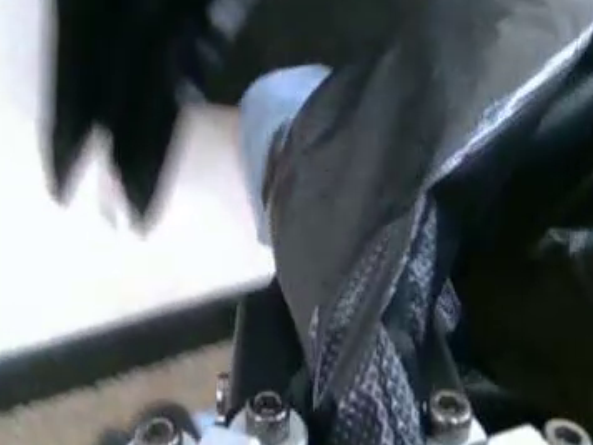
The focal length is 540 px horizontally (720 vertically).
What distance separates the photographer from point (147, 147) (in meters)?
0.30

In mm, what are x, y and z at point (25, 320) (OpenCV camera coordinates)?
(-215, 59, 418)

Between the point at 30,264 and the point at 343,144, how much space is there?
349 mm

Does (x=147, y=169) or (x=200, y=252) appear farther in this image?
(x=200, y=252)

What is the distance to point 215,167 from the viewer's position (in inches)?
17.36

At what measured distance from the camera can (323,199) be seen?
115 mm

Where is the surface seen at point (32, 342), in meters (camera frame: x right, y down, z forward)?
(-0.218, 0.074, 0.434)

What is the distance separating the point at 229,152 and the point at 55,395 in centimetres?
23.1

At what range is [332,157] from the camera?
119 mm

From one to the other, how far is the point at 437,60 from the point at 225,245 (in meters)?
0.39

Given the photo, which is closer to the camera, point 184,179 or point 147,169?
point 147,169

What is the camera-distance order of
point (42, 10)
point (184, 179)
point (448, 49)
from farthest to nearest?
point (184, 179), point (42, 10), point (448, 49)

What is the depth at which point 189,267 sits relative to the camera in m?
0.48

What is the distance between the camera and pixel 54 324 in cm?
43.4

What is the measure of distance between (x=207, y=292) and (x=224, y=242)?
0.05m

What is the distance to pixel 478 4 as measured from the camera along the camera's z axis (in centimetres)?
12.3

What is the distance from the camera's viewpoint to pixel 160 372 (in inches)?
20.68
